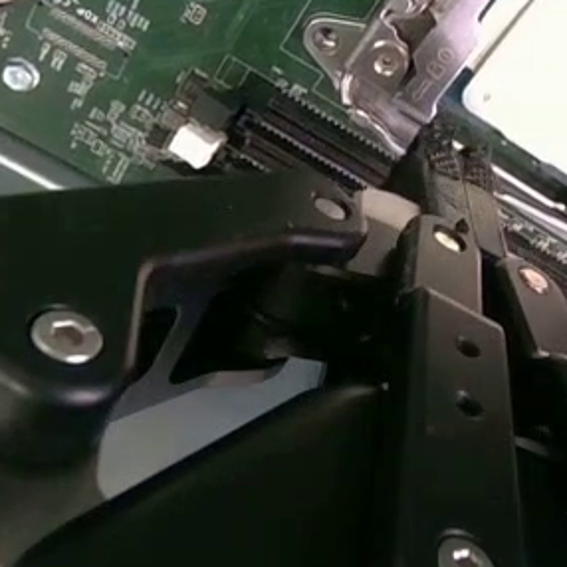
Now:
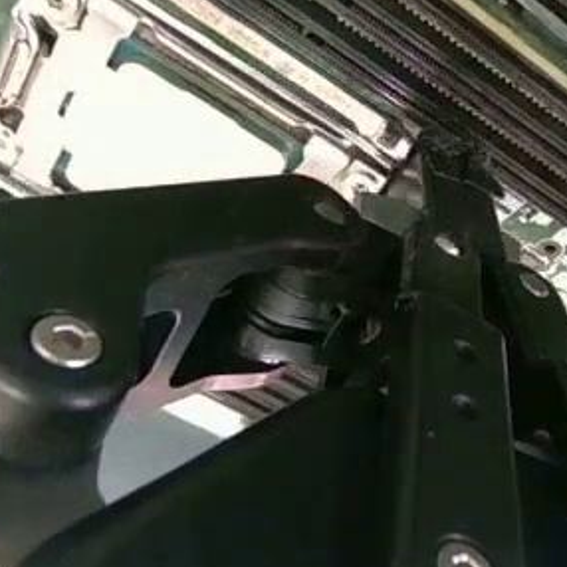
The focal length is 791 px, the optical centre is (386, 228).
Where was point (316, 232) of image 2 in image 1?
on the gripper
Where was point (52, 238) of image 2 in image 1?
on the gripper
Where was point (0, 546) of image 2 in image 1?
on the gripper
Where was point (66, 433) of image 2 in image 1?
on the gripper
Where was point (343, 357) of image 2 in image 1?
on the gripper
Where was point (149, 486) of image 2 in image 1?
on the gripper
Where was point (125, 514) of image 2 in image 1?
on the gripper
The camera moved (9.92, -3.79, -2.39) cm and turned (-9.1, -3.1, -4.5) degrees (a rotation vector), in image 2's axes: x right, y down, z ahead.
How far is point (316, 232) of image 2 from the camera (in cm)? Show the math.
Same point in image 1: it moves with the camera, so can't triangulate
Estimated depth ≈ 11.1 cm
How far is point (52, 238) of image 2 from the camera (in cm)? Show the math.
Same point in image 1: it moves with the camera, so can't triangulate
Estimated depth ≈ 8.1 cm
